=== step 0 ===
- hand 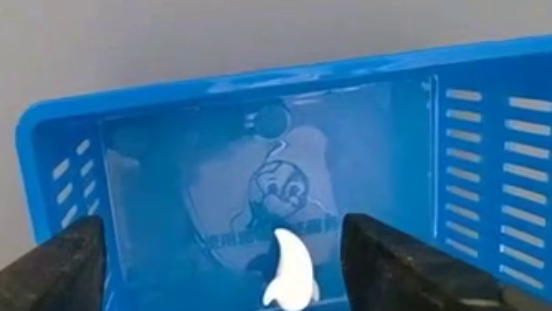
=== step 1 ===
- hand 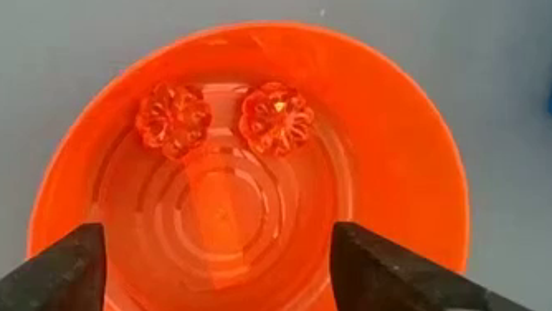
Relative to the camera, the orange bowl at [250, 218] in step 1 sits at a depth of 18cm.
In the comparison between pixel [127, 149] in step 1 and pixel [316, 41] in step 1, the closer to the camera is pixel [316, 41] in step 1.
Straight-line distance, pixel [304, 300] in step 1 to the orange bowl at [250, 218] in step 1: 3cm.
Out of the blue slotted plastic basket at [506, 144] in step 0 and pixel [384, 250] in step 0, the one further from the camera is the blue slotted plastic basket at [506, 144] in step 0.
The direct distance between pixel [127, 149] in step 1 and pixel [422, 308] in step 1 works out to 11cm.
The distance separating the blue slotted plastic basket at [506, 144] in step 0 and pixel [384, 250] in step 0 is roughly 11cm.
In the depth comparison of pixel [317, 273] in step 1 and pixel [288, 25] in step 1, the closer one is pixel [288, 25] in step 1.
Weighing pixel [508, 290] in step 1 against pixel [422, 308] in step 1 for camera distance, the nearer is pixel [422, 308] in step 1.
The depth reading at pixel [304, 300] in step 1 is 19cm.
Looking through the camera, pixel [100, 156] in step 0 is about 18cm away.
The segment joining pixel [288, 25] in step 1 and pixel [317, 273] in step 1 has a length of 10cm.
